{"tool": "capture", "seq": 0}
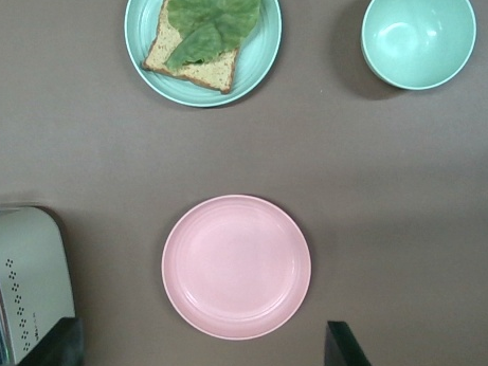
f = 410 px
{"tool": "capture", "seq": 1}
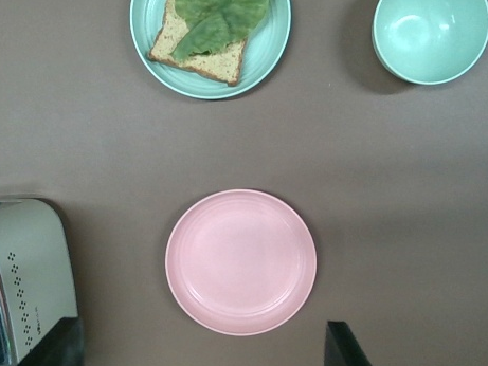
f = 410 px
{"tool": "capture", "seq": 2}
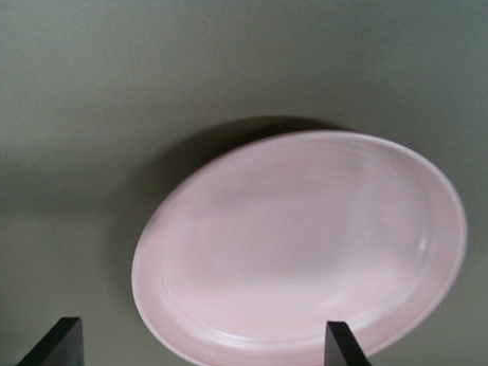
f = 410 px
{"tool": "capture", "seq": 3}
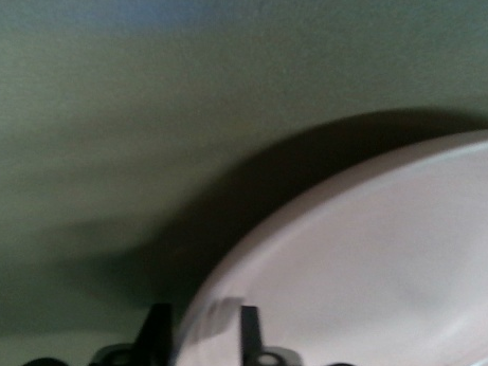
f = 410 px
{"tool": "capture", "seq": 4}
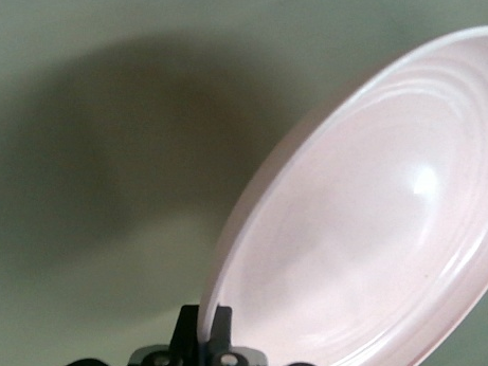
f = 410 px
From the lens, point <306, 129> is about 12.5 cm away.
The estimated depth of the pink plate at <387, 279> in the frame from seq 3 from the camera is 15.8 cm.
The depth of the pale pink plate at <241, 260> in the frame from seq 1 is 55.8 cm.
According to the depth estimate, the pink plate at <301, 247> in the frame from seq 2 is 26.2 cm from the camera.
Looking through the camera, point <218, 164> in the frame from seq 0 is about 55.7 cm away.
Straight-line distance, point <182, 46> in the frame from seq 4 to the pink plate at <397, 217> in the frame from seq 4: 14.0 cm.
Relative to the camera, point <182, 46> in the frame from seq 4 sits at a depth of 21.4 cm.
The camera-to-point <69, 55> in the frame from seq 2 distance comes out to 18.5 cm.
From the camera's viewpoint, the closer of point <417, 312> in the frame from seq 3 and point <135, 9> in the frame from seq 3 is point <135, 9> in the frame from seq 3.
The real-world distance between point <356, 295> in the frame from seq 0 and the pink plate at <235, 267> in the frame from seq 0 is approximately 17.3 cm.
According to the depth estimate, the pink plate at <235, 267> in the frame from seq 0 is 56.5 cm from the camera.
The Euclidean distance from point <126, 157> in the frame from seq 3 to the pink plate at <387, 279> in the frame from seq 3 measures 10.8 cm.
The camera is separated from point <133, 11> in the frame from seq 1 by 50.8 cm.
